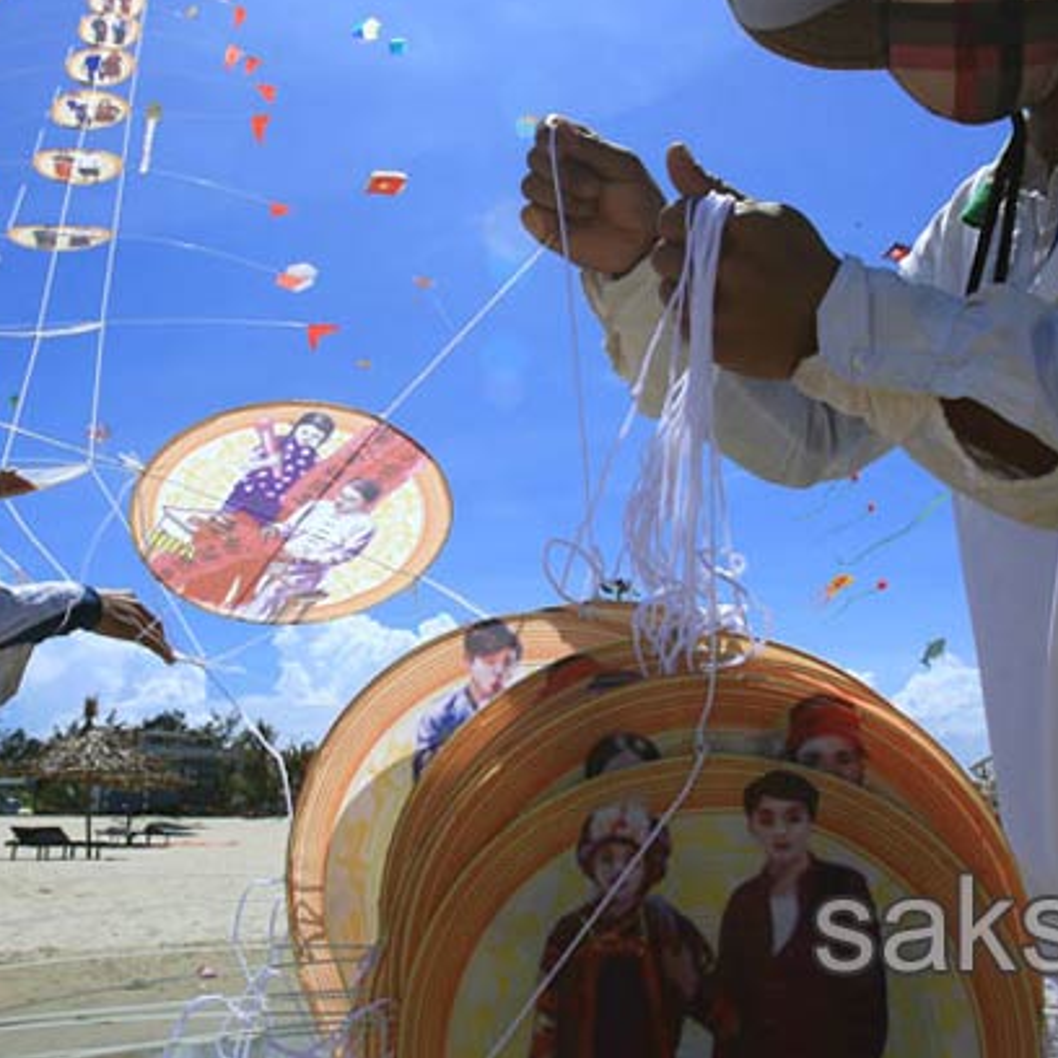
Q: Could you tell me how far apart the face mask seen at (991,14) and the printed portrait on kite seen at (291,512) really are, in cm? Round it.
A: Approximately 97cm.
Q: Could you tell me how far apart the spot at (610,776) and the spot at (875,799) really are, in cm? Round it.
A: Approximately 14cm.
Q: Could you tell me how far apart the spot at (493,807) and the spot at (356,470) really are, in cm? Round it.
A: Approximately 96cm.
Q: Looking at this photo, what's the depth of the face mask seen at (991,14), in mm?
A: Close to 1050mm.
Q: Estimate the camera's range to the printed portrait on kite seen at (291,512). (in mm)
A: I'd estimate 1749mm.
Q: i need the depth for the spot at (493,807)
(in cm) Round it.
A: I'd say 80cm.
